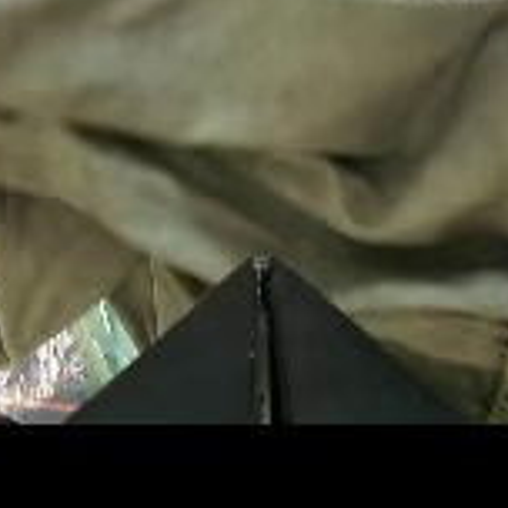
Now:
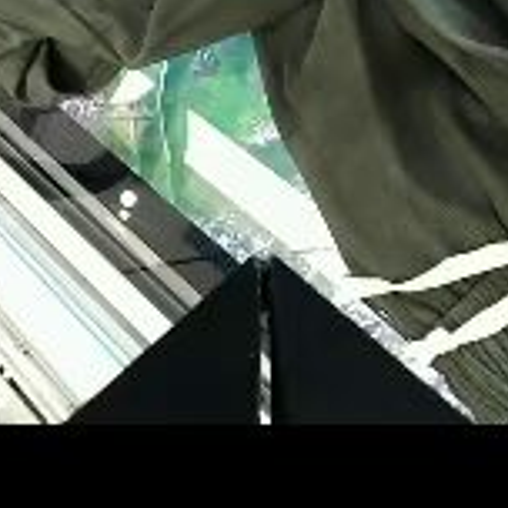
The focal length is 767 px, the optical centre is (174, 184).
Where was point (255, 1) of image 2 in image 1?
[89, 272]
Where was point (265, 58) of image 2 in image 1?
[127, 319]
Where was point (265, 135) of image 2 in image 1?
hidden
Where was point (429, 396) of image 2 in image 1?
on the gripper
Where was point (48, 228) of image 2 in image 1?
out of view
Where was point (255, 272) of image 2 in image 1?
on the gripper
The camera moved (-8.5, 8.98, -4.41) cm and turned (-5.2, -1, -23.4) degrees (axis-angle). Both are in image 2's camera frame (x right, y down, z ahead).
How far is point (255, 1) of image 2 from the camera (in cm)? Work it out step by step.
In image 1: (89, 272)
Lens distortion: small
With the camera's turn undone = (89, 272) rotated by (5.2, 1, 23.4) degrees = (89, 166)
Parallax in x = 89 − 255 = -166 px
Pixels from centre = 89 − 174 = -85 px
Depth = (focal length × move right − pixels from centre × move ahead) ÷ parallax = (767 × (-8.5) − (-85) × (-4.41)) ÷ (-166) = (-6519.5 − 374.85) ÷ (-166) = -6894.35 ÷ (-166) = 41.5 cm
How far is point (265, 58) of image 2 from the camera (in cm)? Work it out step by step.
In image 1: (127, 319)
Lens distortion: small
With the camera's turn undone = (127, 319) rotated by (5.2, 1, 23.4) degrees = (105, 223)
Parallax in y = 223 − 58 = 165 px
Pixels from centre = 223 − 184 = 39 px
Depth = (focal length × move down − pixels from centre × move ahead) ÷ parallax = (767 × 8.98 − 39 × (-4.41)) ÷ 165 = (6887.66 − (-171.99)) ÷ 165 = 7059.65 ÷ 165 = 42.8 cm
